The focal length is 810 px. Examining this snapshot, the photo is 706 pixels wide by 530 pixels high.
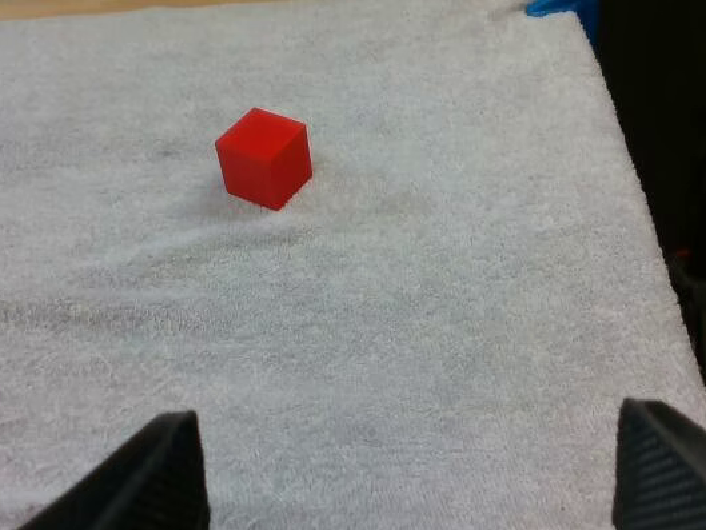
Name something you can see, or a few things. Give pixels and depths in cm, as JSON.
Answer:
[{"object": "red cube", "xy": [262, 156], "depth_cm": 46.9}]

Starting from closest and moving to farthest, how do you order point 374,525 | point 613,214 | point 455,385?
1. point 374,525
2. point 455,385
3. point 613,214

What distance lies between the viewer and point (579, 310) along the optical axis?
1.368 ft

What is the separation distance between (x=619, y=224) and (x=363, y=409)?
188mm

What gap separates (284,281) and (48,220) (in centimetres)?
15.9

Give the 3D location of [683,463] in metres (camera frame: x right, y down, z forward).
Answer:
(0.038, 0.023, 0.094)

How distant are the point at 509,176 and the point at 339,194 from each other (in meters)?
0.104

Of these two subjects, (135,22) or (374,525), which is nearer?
(374,525)

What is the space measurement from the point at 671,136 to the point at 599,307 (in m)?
0.725

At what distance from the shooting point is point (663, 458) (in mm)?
99

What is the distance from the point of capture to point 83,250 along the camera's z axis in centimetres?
47.7

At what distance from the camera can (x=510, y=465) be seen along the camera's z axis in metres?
0.357

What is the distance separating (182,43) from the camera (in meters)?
0.638

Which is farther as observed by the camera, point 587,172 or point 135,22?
point 135,22

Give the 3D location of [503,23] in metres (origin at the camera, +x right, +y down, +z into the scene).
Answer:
(0.115, -0.184, 0.625)

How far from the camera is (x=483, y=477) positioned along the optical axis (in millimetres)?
354

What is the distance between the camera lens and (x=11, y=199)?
20.30 inches

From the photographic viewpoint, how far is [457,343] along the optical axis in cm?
40.8
